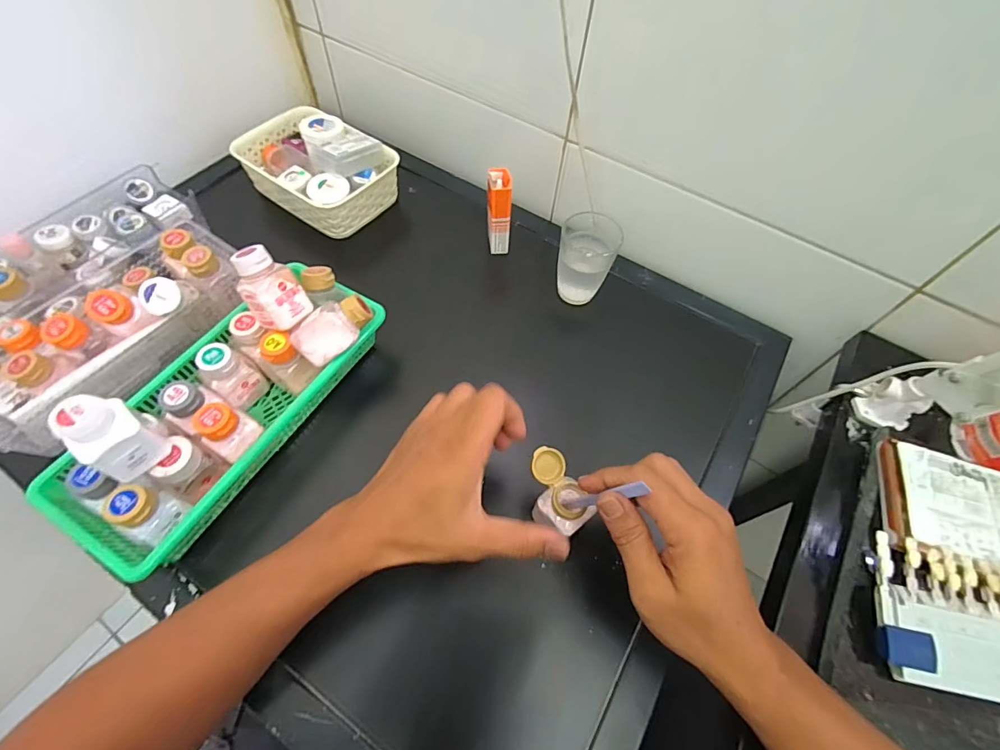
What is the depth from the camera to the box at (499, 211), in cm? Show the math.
Edge pixels: (499, 167), (499, 254)
Real size across the line of sight ≈ 10.8 cm
Apparent size = 254 - 167 = 87 px
Focal length ≈ 450 px
Depth = focal length · real size / apparent size = 450 · 10.8 / 87 = 55.9 cm
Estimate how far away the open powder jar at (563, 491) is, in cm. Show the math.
Edge pixels: (533, 452), (581, 528)
Real size across the line of sight ≈ 7.6 cm
Apparent size = √((581 - 533)² + (528 - 452)²) = 90 px
Depth = focal length · real size / apparent size = 450 · 7.6 / 90 = 38.0 cm
